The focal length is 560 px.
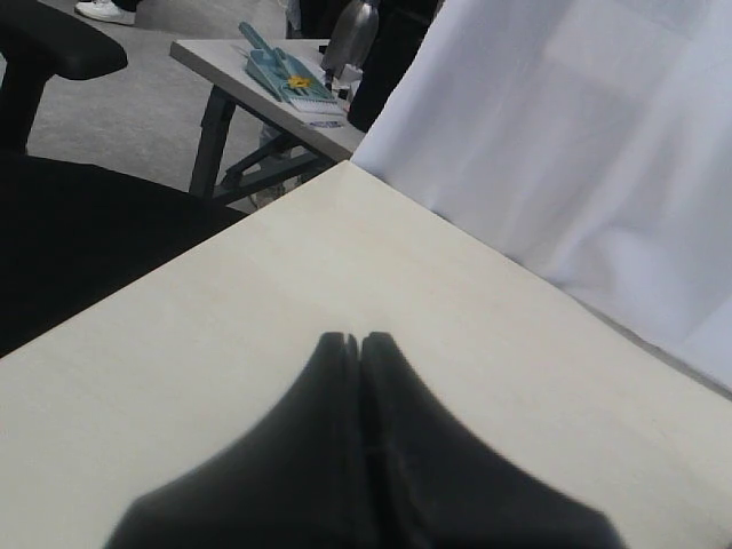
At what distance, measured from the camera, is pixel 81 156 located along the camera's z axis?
166.1 cm

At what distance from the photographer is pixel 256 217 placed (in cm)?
53.8

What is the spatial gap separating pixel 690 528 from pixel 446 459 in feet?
1.56

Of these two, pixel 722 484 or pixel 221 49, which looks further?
pixel 221 49

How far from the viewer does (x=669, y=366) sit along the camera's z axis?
2.136ft

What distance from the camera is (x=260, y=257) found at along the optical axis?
48.6cm

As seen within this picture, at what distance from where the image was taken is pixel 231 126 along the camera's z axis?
1227mm

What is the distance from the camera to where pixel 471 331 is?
1.756 ft

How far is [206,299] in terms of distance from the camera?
1.365 ft

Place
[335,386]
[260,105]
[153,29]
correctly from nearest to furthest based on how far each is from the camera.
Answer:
[335,386] < [260,105] < [153,29]

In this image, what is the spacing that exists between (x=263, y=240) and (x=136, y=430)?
231mm

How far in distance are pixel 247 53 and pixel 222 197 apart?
0.27 m

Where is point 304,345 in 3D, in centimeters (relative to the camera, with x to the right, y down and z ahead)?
(-4.4, 7.2, 41.8)

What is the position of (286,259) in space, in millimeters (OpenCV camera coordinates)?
(-69, 9, 501)

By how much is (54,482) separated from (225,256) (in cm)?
22.5

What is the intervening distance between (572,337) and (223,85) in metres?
0.62

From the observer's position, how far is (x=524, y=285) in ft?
2.18

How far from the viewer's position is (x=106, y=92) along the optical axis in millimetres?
2049

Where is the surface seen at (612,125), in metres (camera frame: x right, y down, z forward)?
(0.269, -0.133, 0.614)

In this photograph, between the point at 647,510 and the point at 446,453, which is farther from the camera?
the point at 647,510

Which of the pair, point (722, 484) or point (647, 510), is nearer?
point (647, 510)

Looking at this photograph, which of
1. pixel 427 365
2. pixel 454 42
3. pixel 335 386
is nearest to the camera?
pixel 335 386

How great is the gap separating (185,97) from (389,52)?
1.64m
